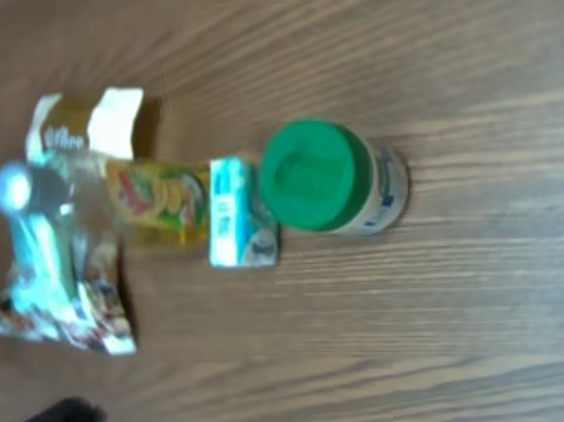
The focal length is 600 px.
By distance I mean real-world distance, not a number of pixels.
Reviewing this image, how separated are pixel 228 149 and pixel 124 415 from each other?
0.811 ft

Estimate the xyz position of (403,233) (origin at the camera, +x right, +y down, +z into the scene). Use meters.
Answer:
(0.084, 0.016, 0.401)

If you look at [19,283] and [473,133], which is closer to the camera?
[473,133]

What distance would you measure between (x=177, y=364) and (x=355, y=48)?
29.1 centimetres

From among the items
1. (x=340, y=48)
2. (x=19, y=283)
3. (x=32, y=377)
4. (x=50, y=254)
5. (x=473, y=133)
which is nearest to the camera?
(x=473, y=133)

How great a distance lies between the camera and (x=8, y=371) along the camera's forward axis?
2.062 feet

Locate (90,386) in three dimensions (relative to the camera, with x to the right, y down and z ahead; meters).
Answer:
(-0.165, 0.156, 0.564)

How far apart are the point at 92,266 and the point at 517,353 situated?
0.345 meters

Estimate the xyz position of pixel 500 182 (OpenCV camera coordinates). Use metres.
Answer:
(0.140, -0.018, 0.365)

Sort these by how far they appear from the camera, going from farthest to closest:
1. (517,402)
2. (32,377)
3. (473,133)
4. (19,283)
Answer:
(32,377) → (19,283) → (473,133) → (517,402)

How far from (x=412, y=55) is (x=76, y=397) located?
42.2 centimetres

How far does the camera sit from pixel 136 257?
0.541 metres

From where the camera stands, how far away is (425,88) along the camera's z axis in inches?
15.69

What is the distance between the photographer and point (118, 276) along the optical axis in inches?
21.75

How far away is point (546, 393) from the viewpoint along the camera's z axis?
13.41 inches

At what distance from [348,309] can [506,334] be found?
0.373ft

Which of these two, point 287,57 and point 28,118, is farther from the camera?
point 28,118

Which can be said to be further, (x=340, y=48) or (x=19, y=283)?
(x=19, y=283)

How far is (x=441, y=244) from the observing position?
0.385m

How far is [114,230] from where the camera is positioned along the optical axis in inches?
16.27

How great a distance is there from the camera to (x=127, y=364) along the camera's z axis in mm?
541

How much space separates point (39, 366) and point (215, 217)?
0.290 metres

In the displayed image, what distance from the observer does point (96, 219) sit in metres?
0.402
